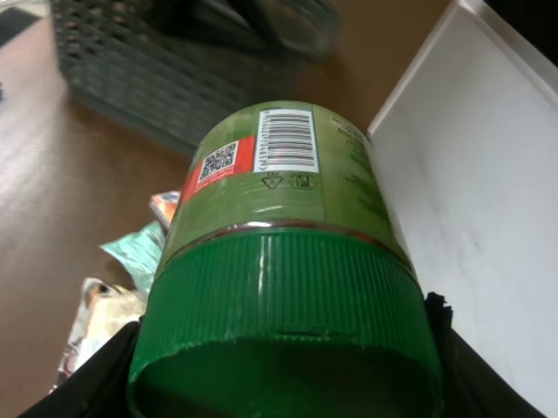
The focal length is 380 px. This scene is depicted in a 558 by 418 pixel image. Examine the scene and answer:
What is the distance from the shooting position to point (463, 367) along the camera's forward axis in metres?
0.07

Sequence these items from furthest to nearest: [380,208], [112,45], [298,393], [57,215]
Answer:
[112,45], [57,215], [380,208], [298,393]

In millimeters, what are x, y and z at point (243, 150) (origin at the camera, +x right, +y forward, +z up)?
(-9, 98, 15)

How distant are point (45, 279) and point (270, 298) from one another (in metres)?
0.47

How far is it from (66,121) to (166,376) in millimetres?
666

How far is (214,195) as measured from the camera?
8.9cm

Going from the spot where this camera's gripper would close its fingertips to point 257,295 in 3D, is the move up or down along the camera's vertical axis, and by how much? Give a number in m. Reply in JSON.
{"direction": "up", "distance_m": 0.020}

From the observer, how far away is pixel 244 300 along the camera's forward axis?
0.214 ft

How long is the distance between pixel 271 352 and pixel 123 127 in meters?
0.68

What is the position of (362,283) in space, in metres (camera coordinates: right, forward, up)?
(0.015, 0.070, -0.014)

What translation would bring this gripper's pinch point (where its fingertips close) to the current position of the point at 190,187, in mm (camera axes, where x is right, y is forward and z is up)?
(-24, 6, 40)

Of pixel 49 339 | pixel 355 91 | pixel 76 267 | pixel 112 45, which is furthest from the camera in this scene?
pixel 355 91

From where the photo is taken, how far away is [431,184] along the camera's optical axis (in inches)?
28.64

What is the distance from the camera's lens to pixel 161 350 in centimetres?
6.5

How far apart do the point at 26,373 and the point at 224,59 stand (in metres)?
0.44

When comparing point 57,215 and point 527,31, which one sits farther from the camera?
point 527,31

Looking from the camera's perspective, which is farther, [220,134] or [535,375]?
[535,375]

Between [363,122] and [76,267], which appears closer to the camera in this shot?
[76,267]

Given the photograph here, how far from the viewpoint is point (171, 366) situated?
66 millimetres

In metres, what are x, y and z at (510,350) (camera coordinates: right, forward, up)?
(0.289, 0.466, -0.176)

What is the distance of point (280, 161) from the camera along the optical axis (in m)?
0.09

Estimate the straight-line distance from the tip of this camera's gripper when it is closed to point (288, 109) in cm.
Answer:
6.6

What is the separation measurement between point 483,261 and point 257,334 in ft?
1.91

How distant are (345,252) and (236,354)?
0.03m

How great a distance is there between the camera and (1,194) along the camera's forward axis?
49.1cm

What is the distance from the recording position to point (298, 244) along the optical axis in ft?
0.24

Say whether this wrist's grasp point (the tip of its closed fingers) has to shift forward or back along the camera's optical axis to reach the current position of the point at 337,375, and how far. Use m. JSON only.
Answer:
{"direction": "back", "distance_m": 0.029}
